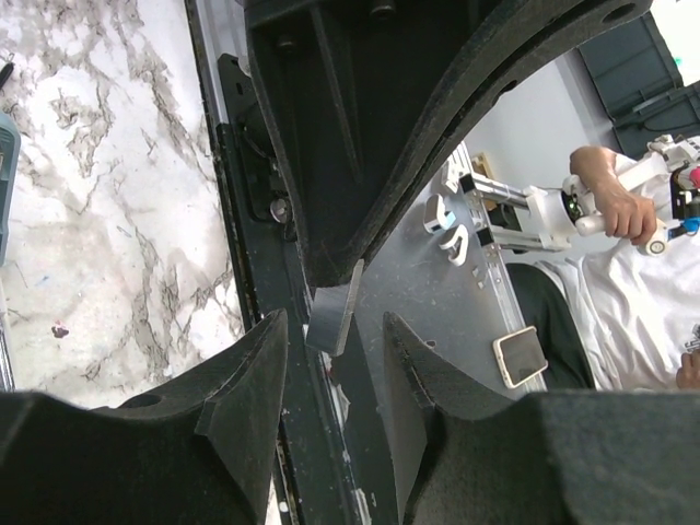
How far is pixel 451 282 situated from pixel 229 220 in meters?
0.380

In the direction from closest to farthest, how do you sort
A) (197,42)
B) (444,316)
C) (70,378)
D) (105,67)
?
(70,378) → (105,67) → (197,42) → (444,316)

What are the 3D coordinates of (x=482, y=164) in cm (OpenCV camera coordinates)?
(66.1, -52.7, 218.5)

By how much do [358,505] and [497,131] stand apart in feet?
6.792

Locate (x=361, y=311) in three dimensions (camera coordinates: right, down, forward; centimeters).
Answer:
(0.9, 5.0, 49.8)

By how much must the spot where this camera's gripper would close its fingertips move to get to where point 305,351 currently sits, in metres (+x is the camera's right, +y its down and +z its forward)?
(-0.040, 0.064, 0.273)

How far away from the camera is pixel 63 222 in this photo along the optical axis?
304 millimetres

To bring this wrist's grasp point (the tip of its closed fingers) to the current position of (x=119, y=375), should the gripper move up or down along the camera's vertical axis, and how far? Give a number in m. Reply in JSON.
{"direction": "down", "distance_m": 0.057}

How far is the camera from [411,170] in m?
0.118

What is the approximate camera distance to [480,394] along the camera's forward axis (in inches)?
3.07

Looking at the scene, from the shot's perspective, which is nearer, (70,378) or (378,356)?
(70,378)

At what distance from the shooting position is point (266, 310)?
405 mm

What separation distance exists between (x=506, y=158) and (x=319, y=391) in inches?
78.00

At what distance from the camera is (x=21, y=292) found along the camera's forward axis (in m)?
0.272

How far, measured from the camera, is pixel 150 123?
383 millimetres

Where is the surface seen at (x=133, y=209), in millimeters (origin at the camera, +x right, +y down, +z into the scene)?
(-178, -47, 344)

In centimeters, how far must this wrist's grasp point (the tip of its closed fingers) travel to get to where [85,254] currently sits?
24.7

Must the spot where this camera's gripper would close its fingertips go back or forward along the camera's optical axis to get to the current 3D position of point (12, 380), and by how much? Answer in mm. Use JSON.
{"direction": "forward", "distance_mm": 105}

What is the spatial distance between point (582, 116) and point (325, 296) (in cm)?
213.7

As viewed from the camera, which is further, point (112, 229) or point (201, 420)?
point (112, 229)

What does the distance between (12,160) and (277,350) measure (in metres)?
0.181

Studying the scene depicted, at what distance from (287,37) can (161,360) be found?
0.272 meters

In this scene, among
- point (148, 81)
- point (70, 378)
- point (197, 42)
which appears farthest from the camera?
point (197, 42)

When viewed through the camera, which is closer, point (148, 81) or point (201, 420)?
point (201, 420)

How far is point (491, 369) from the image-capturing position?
670 millimetres

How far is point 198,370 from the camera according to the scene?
94 millimetres

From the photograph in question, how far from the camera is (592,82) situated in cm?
185.4
